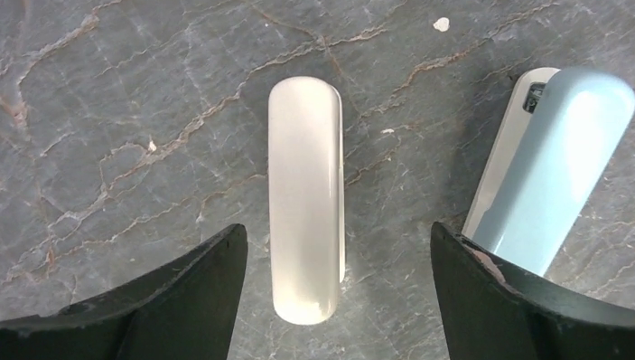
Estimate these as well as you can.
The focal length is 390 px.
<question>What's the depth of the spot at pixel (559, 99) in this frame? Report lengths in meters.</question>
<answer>Approximately 0.134 m.</answer>
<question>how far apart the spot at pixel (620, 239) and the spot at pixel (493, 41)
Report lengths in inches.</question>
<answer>Approximately 4.7 in.</answer>
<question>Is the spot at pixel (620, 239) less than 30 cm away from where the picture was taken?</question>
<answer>Yes.</answer>
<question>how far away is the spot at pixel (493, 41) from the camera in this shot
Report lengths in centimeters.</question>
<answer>Approximately 17.6 cm.</answer>
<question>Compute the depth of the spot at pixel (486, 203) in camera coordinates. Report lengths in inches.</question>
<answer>Approximately 7.1 in.</answer>
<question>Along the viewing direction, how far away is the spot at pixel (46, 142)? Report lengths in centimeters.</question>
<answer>Approximately 21.8 cm.</answer>
